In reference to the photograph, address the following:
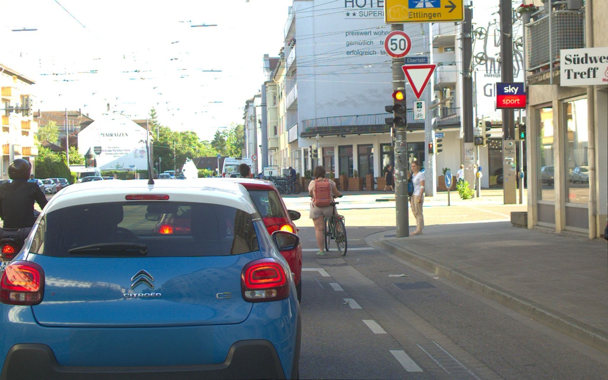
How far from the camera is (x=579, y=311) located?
34.7 feet

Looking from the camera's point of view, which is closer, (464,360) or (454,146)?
(464,360)

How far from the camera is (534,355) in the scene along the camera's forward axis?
889cm

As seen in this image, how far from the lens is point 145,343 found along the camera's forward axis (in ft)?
18.1

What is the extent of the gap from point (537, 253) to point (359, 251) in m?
4.62

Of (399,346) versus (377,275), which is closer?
(399,346)

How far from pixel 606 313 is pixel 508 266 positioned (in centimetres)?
506

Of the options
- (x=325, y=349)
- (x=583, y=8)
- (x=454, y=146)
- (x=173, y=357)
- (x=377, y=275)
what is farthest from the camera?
(x=454, y=146)

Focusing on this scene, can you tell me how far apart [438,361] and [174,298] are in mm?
4004

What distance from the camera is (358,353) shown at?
30.6 ft

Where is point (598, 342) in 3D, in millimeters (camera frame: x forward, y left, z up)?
(9127, -2491, -1309)

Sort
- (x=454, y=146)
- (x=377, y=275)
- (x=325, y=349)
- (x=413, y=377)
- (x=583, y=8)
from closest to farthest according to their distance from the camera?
(x=413, y=377) → (x=325, y=349) → (x=377, y=275) → (x=583, y=8) → (x=454, y=146)

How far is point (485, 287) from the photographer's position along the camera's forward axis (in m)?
13.3

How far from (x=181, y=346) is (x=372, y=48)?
2736 inches

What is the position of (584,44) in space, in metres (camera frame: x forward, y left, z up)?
(19.01, -4.95, 2.47)

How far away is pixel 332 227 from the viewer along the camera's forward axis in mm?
20397

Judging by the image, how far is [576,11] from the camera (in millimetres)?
19046

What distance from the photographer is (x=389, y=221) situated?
100ft

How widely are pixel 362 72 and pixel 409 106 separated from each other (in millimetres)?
3962

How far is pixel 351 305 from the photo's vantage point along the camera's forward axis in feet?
41.1

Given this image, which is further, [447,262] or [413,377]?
[447,262]

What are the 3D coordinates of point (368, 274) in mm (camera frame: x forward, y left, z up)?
(16654, -1025, -1352)

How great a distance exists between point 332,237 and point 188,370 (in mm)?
14870
